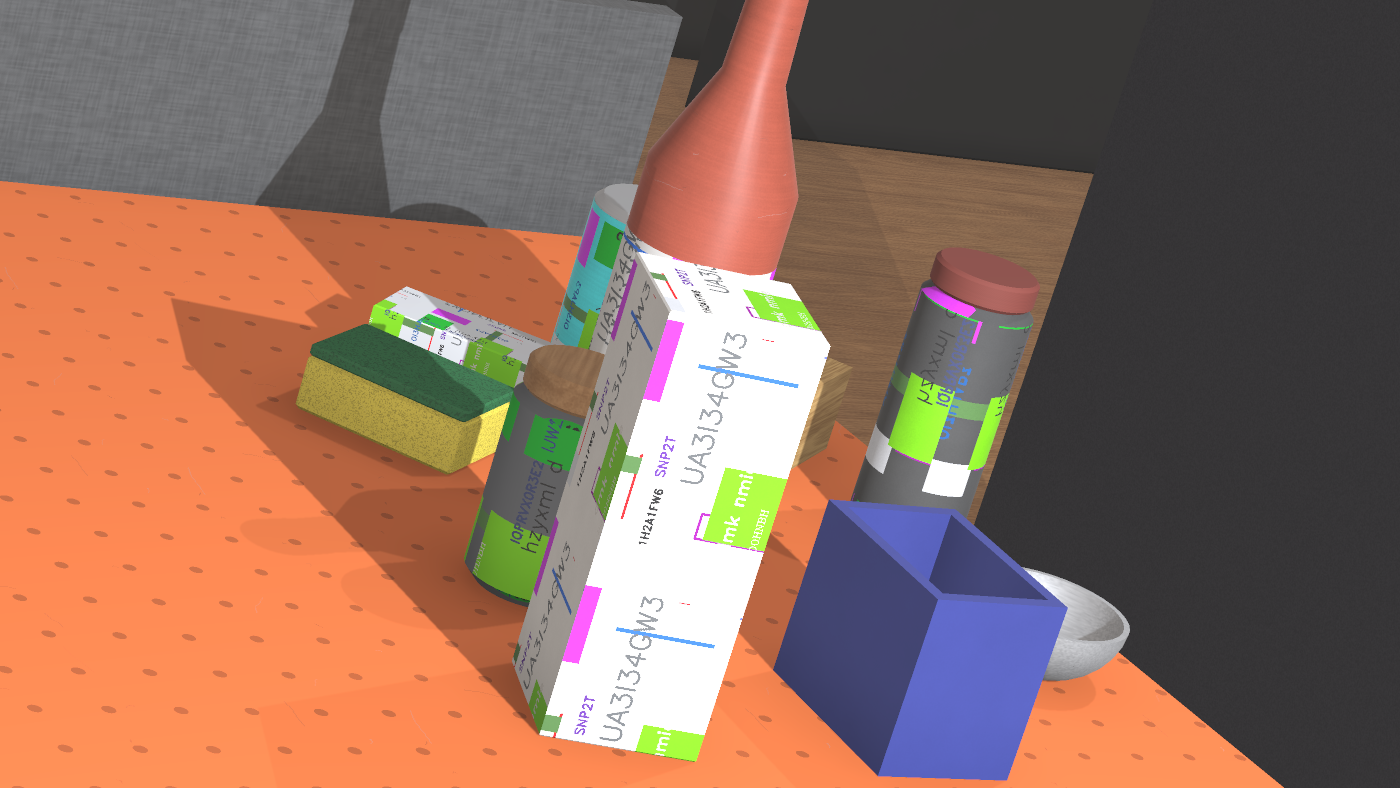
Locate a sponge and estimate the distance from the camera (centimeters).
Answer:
(404, 398), 197.3 centimeters

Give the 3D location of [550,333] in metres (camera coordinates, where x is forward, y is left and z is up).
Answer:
(2.221, 0.083, 0.034)

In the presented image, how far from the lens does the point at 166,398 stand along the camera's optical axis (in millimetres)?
1959

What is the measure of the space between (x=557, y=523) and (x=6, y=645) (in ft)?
0.828

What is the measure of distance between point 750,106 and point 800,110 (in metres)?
3.250

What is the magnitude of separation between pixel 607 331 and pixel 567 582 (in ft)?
0.780

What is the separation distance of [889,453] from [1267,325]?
491 millimetres

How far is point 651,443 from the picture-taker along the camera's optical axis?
5.498 ft

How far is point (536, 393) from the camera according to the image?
181.9cm

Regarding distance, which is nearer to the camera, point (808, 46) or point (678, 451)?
point (678, 451)

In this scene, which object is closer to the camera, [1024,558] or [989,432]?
[989,432]

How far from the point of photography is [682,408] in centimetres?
167.3

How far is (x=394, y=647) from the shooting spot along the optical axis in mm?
1761

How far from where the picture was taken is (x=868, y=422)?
418.0 centimetres

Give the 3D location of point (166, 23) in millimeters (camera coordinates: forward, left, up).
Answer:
(2219, 297, 206)

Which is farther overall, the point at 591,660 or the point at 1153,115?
the point at 1153,115

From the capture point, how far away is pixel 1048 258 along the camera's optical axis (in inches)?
195.93

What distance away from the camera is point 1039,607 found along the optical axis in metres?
1.785

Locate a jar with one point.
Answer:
(949, 383)
